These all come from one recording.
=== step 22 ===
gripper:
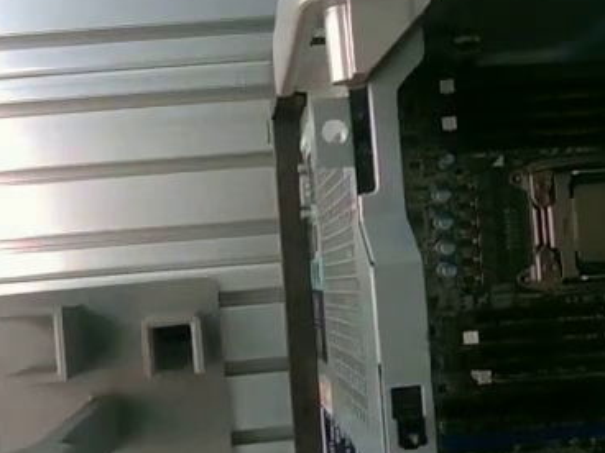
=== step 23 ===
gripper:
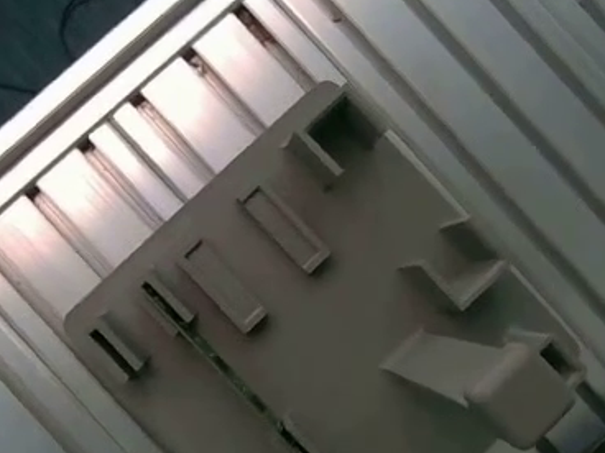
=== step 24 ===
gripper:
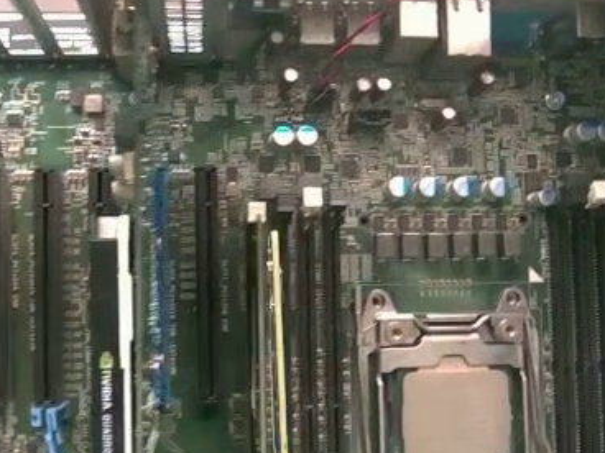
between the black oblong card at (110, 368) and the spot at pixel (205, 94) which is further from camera the spot at pixel (205, 94)
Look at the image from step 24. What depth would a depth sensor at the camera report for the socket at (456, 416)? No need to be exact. 256 millimetres
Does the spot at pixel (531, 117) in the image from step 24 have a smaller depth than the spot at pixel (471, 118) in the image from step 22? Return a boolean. true
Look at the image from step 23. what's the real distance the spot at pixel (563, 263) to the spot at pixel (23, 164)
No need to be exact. 317 millimetres
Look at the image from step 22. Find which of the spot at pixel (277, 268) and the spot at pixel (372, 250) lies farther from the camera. the spot at pixel (277, 268)
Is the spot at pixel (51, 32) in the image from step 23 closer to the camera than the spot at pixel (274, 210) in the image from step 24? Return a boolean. false
